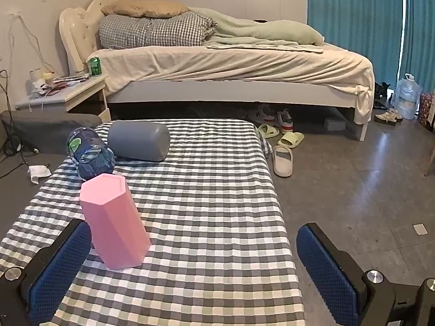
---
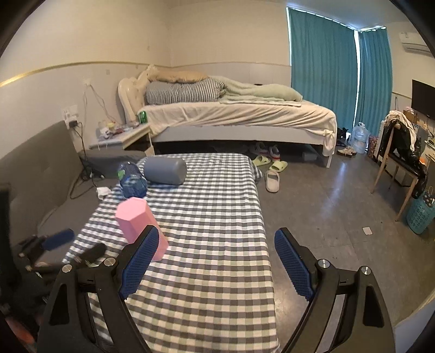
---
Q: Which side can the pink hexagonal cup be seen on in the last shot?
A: left
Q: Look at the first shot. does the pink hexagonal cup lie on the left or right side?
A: left
